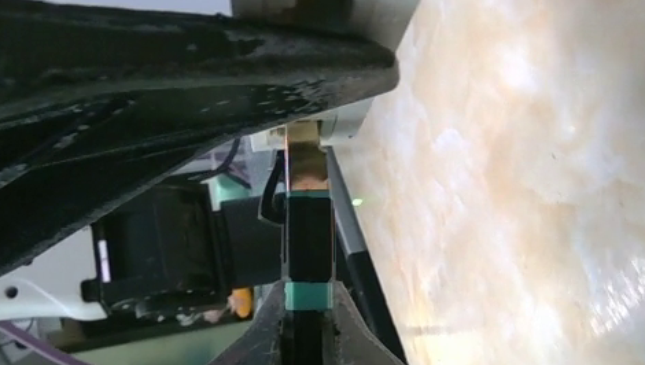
Query: does the point at (519, 246) sit further than 8 cm away from the lens
Result: Yep.
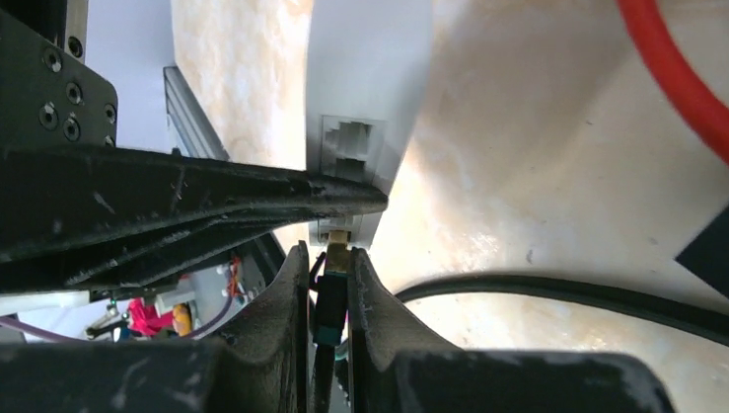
Query: does the point at (244, 44) sit further than 16 cm away from the lens
Result: Yep.
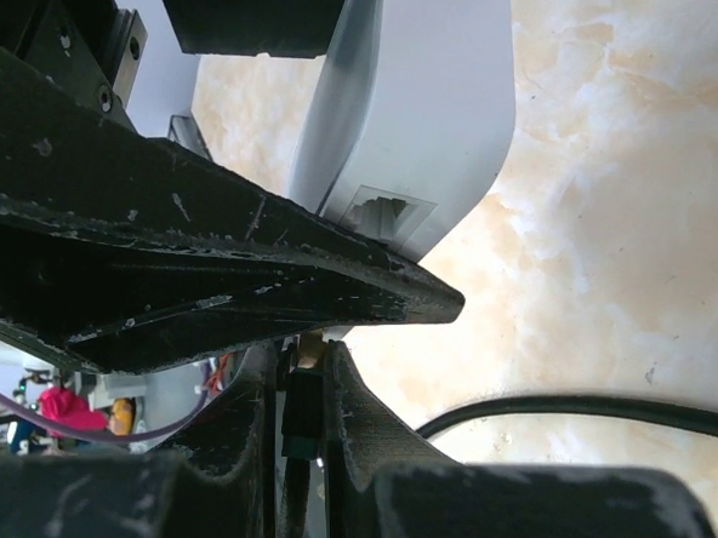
Query: does the point at (630, 159) sit further than 7.6 cm away from the lens
Result: Yep.
